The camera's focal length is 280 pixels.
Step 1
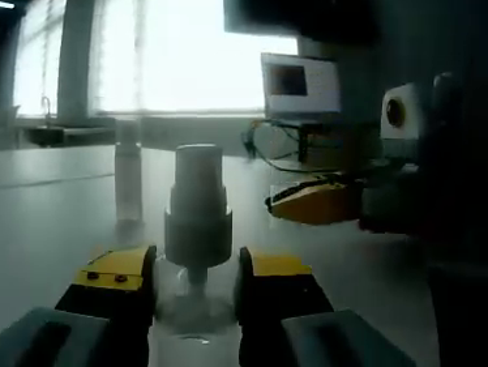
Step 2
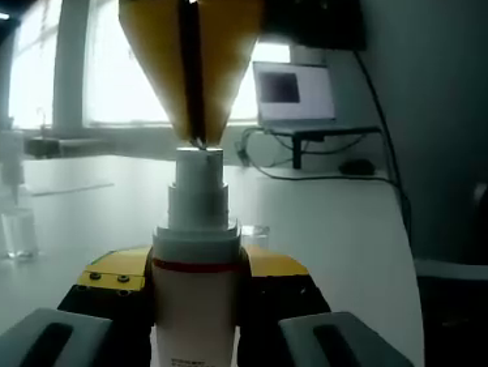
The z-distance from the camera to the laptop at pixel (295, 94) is 100 cm.
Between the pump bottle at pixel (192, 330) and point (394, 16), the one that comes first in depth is the pump bottle at pixel (192, 330).
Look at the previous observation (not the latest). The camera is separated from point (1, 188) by 34 cm.
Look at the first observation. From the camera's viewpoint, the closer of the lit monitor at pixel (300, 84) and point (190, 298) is point (190, 298).
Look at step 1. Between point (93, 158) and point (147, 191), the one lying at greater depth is point (93, 158).
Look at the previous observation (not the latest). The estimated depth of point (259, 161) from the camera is 85 cm.
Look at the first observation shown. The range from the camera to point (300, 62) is 99 cm.
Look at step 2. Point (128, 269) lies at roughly 9 cm from the camera.
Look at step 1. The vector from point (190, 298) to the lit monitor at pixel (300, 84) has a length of 101 cm.
